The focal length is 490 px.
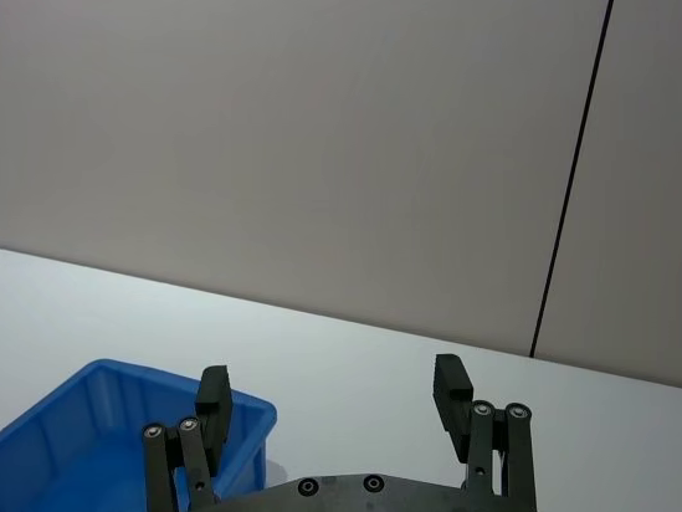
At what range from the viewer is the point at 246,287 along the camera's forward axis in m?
0.68

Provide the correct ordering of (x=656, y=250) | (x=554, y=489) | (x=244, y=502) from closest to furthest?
(x=244, y=502) < (x=554, y=489) < (x=656, y=250)

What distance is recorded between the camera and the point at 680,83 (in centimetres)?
43.3

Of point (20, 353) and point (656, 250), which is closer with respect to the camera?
point (656, 250)

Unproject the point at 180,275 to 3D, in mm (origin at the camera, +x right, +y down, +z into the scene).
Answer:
(-235, 28, 708)

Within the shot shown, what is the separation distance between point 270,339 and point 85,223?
369 millimetres

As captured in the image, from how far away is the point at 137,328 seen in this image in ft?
1.96

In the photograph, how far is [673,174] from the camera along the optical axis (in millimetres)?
460

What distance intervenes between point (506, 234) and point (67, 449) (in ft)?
1.52

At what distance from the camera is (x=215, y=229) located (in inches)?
25.83

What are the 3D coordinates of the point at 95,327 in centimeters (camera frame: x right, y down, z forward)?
(-30.7, 8.9, 59.5)

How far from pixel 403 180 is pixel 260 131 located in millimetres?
182

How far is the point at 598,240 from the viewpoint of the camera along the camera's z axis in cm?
50.3

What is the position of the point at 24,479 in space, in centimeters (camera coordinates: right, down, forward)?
(-23.7, 16.7, 35.4)

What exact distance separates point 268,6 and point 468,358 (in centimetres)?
45.0

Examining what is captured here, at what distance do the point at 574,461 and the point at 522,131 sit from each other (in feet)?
1.01

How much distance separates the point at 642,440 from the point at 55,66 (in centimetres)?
80.3

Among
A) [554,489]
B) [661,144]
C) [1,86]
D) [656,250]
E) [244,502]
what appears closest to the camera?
[244,502]

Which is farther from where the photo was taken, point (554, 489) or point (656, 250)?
point (656, 250)

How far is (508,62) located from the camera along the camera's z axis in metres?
0.47

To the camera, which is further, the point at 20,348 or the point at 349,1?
the point at 20,348

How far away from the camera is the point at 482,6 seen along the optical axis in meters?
0.46

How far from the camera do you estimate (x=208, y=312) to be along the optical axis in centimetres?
63.6
